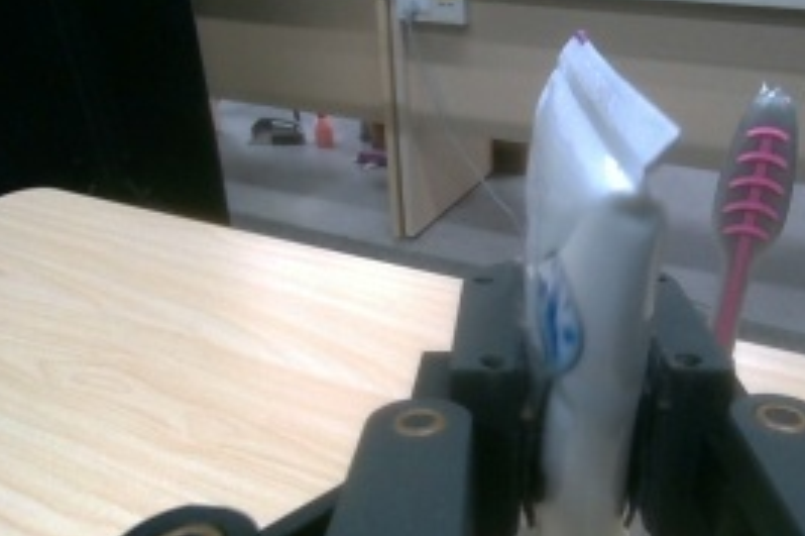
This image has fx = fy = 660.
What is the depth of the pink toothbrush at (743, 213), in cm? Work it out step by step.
Real span ~ 1.2 cm
Endpoints: (715, 206), (782, 225)
Span in pixels = sqrt((782 - 715)**2 + (225 - 206)**2) = 70 px
Depth = focal length * real span / span in pixels = 660 * 1.2 / 70 = 11.3 cm
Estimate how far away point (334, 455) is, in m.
0.290
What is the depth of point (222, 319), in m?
0.382
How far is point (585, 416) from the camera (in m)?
0.076
